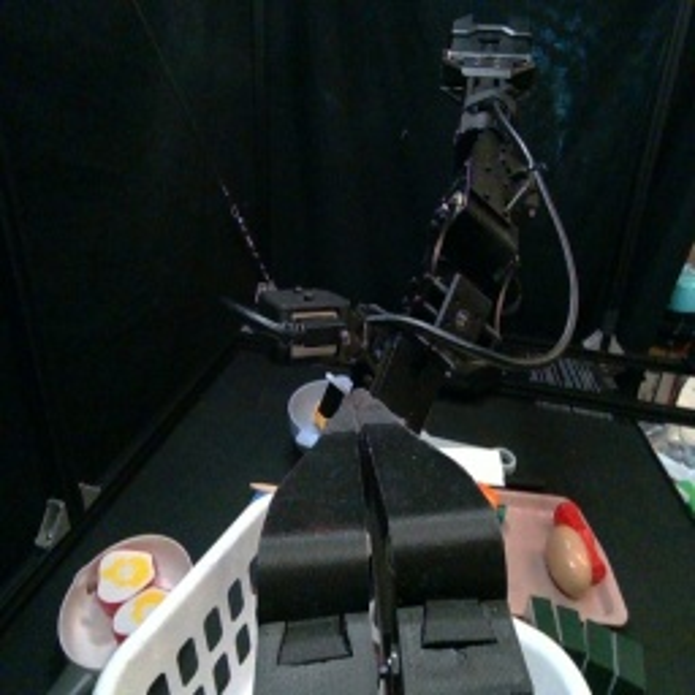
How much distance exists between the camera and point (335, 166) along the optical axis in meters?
0.821

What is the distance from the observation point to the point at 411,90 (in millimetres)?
767

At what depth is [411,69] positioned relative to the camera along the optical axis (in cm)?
75.8

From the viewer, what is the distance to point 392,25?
742mm
